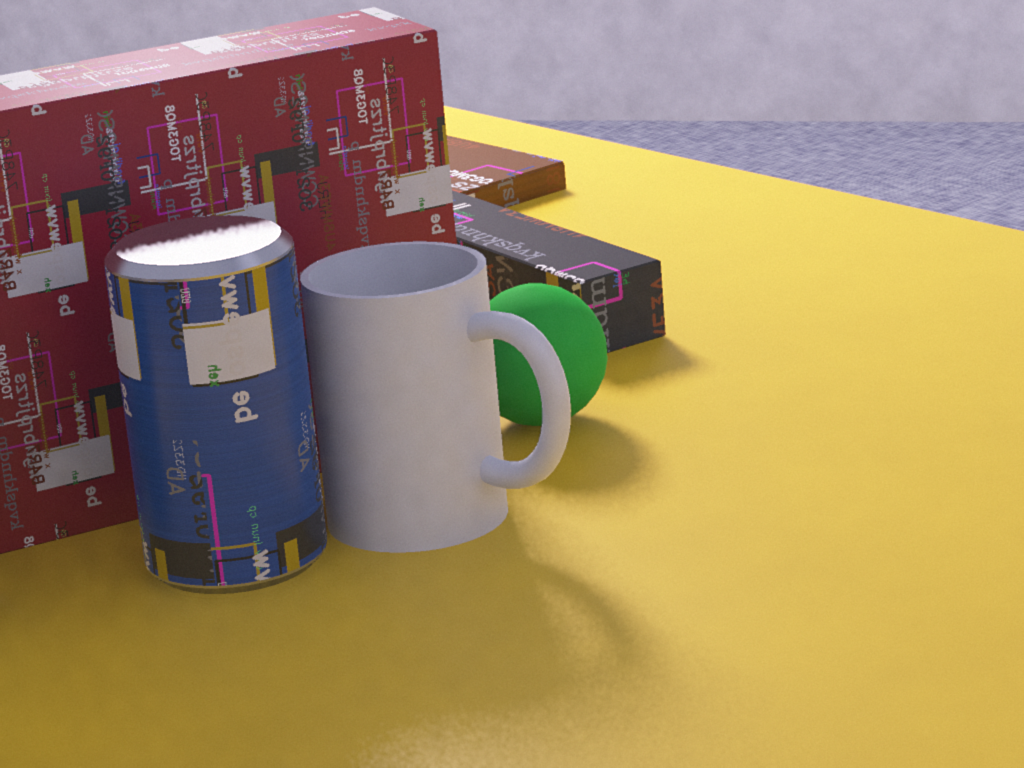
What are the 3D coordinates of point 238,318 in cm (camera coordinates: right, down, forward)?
(-9.3, -2.2, 96.0)

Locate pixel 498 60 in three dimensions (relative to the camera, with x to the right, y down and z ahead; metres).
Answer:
(-0.023, -0.548, 4.774)

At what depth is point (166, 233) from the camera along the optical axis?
0.991 m

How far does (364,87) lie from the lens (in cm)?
106.3

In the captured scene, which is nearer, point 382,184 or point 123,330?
point 123,330

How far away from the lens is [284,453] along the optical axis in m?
0.984

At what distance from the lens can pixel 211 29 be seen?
4.928 metres

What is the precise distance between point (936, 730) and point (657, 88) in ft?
12.779

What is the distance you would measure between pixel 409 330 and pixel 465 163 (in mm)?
483

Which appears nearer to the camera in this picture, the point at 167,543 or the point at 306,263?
the point at 167,543

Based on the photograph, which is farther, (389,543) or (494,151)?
(494,151)

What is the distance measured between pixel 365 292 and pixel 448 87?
3803mm

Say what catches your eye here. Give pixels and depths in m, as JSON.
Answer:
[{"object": "can", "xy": [217, 402], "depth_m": 0.966}]

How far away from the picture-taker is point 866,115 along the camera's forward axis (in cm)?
459.8

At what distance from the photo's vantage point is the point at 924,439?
1.080 metres

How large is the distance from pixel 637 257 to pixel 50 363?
0.952ft

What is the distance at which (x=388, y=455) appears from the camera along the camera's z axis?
3.296 feet

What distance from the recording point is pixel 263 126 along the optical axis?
104.8 centimetres
